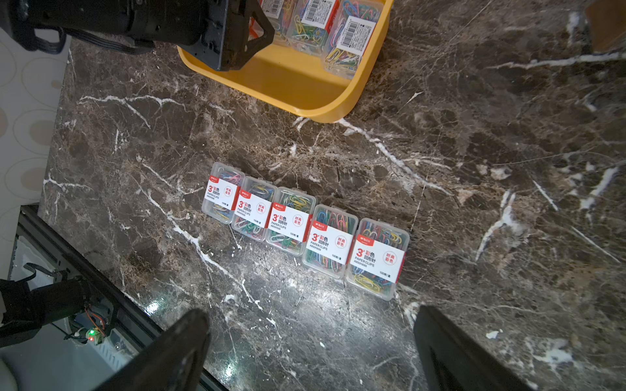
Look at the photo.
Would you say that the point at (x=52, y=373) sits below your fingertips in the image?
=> yes
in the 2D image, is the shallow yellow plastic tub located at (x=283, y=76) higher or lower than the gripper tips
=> higher
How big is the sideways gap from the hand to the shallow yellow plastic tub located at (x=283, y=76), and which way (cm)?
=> left by 4.0 cm
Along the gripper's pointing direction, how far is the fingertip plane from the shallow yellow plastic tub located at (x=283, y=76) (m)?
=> 0.260 m
